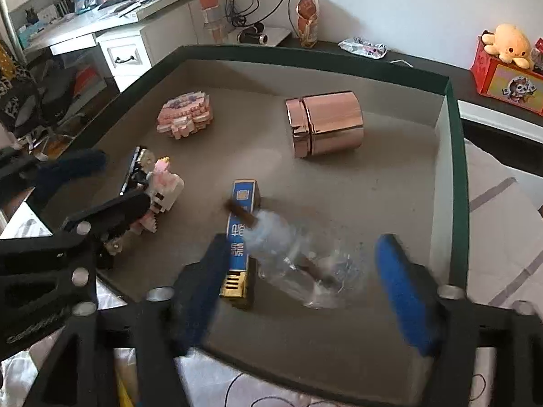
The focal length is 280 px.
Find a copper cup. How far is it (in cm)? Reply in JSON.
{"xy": [327, 123], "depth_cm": 18.7}
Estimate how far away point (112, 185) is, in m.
0.198
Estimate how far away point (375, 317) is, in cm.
13.3
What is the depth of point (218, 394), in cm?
10.8
